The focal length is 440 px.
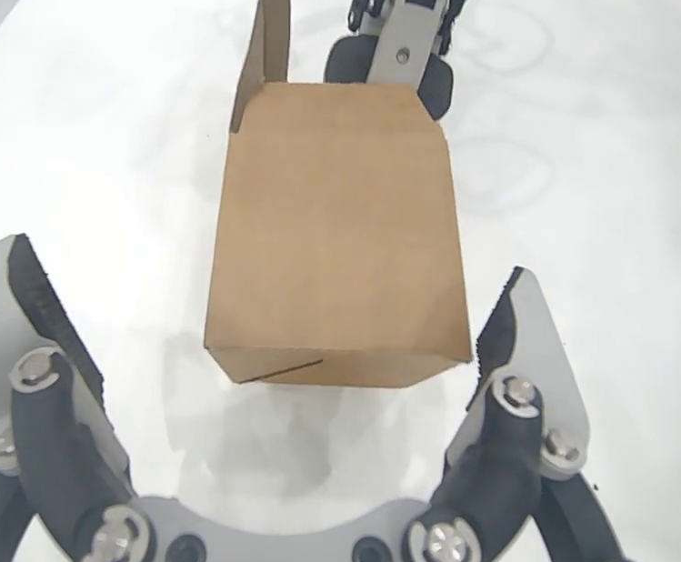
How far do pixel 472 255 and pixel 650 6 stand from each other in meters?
0.270

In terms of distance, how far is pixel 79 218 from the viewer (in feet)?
0.723

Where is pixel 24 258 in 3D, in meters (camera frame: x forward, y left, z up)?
(0.086, 0.069, 0.004)

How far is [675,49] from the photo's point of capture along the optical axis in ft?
1.028

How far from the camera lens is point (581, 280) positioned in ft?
0.782

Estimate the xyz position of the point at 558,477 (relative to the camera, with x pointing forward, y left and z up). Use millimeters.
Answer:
(85, -39, -35)

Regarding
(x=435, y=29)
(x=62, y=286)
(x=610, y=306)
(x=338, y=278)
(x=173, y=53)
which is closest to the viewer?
(x=338, y=278)

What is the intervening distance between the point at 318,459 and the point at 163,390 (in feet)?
0.249

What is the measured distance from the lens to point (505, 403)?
87 mm

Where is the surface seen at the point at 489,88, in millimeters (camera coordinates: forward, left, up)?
(282, -96, 123)

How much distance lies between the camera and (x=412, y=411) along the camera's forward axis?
20.4cm

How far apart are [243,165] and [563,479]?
4.82 inches

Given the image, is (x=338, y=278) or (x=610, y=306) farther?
(x=610, y=306)

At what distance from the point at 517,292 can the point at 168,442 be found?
0.154 meters

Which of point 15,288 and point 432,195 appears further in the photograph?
point 432,195

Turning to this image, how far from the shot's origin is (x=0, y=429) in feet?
0.222

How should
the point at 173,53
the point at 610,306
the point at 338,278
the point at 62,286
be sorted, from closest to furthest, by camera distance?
the point at 338,278
the point at 62,286
the point at 610,306
the point at 173,53

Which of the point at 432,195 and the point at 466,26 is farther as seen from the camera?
the point at 466,26

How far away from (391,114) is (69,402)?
141 millimetres

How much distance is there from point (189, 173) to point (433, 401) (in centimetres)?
17.5

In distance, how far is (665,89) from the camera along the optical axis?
0.975 ft

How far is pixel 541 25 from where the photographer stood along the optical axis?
1.012ft

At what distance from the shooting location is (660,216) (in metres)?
0.259
